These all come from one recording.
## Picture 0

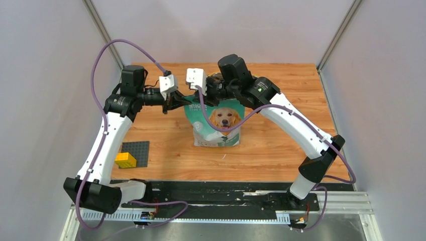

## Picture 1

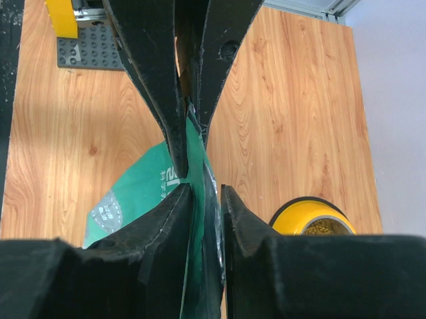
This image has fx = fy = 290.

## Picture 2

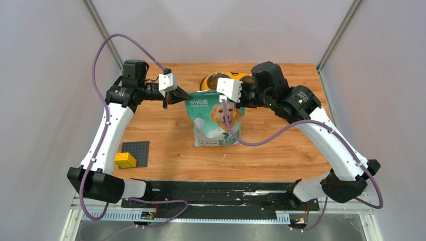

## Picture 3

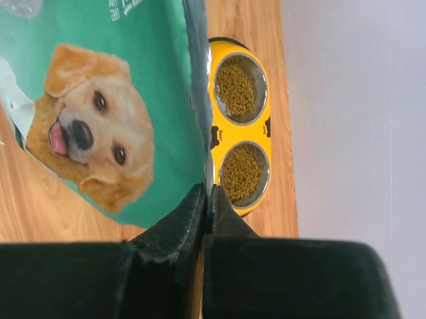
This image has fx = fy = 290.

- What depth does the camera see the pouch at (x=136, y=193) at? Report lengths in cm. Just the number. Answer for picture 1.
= 21.1
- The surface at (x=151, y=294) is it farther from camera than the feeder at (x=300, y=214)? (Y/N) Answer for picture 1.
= N
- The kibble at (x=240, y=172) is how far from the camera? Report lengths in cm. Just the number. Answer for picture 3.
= 59.4
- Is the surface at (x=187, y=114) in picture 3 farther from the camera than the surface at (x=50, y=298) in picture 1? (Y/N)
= Y
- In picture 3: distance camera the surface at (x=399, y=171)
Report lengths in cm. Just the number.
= 53.4
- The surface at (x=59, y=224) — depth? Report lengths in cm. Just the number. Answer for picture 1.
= 42.0
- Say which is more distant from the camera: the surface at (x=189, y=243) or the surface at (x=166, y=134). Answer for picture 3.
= surface at (x=166, y=134)
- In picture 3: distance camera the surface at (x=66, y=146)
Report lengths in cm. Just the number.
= 20.9
